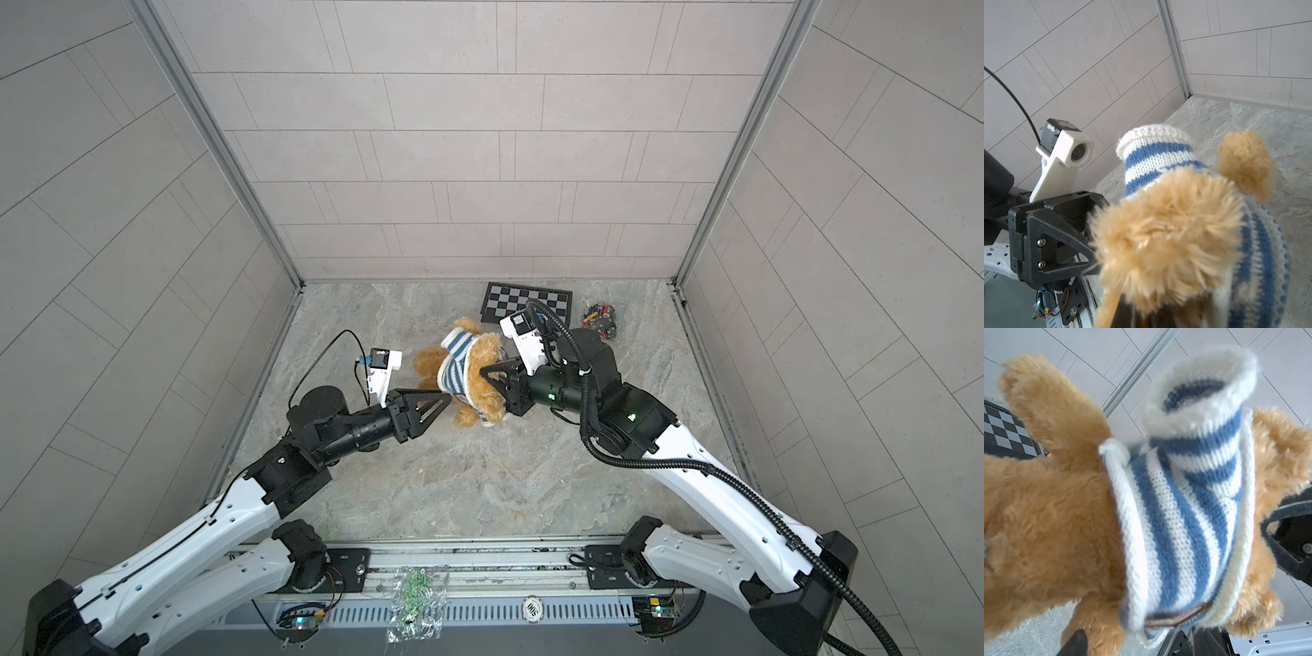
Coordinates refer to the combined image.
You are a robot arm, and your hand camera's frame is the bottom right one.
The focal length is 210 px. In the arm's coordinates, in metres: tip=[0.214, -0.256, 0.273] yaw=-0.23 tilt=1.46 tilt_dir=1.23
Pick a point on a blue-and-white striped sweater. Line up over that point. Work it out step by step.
Blue-and-white striped sweater: at (1174, 515)
Where the gripper would land: (1113, 654)
Error right in the picture ≈ -0.027 m, ignoring height (the point only appears right of the landing spot because of the viewpoint)
Error up in the picture ≈ 0.017 m
Picture right, in the arm's axes = (cos(yaw), sin(yaw)) = (cos(-0.23), sin(-0.23)) = (0.974, -0.228)
Picture up, in the arm's axes = (-sin(yaw), cos(yaw)) = (0.228, 0.974)
Move = error right * picture right + error up * picture up = -0.027 * (0.974, -0.228) + 0.017 * (0.228, 0.974) = (-0.022, 0.023) m
Goal = tip + move = (0.214, -0.256) + (-0.022, 0.023) = (0.192, -0.233) m
Distance to move = sqrt((-0.022)^2 + 0.023^2) = 0.032 m
Already lined up (within 0.02 m)? 0.032 >= 0.02, so no
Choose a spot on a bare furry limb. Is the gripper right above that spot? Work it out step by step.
Bare furry limb: at (1052, 411)
Where the gripper would land: (1113, 654)
Error right in the picture ≈ -0.083 m
Error up in the picture ≈ 0.065 m
Picture right, in the arm's axes = (cos(yaw), sin(yaw)) = (cos(-0.23), sin(-0.23)) = (0.974, -0.228)
Picture up, in the arm's axes = (-sin(yaw), cos(yaw)) = (0.228, 0.974)
Move = error right * picture right + error up * picture up = -0.083 * (0.974, -0.228) + 0.065 * (0.228, 0.974) = (-0.066, 0.082) m
Goal = tip + move = (0.214, -0.256) + (-0.066, 0.082) = (0.148, -0.174) m
Distance to move = sqrt((-0.066)^2 + 0.082^2) = 0.105 m
Lined up (within 0.02 m)? 0.105 >= 0.02, so no
